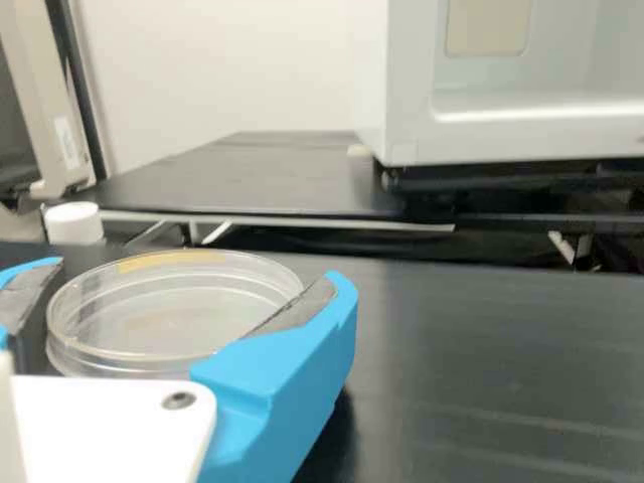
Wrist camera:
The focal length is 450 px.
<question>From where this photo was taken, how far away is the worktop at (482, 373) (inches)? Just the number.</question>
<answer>6.9</answer>
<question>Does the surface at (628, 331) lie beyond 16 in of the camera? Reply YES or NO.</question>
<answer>NO</answer>
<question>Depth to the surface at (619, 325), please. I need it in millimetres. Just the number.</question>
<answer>203</answer>
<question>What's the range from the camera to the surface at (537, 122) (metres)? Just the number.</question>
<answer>0.332</answer>
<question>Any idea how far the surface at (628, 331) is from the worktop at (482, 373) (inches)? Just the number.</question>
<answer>3.1</answer>
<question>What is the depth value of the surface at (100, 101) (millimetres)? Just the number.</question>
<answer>1093</answer>
